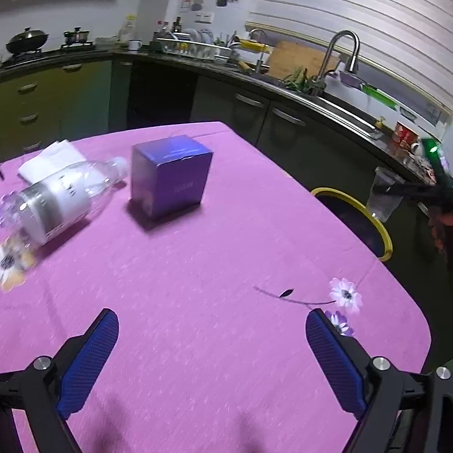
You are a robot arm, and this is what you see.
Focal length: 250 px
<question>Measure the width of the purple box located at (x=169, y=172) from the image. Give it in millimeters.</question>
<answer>About 88 millimeters.</answer>
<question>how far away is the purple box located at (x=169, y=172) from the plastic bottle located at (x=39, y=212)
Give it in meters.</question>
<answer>0.137 meters or so.</answer>
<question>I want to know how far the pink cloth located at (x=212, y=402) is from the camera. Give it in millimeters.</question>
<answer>Maybe 161 millimeters.</answer>
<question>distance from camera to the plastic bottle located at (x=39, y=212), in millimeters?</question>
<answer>Around 191 millimeters.</answer>
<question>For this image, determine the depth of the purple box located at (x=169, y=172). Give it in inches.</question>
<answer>I'd estimate 9.7 inches.</answer>
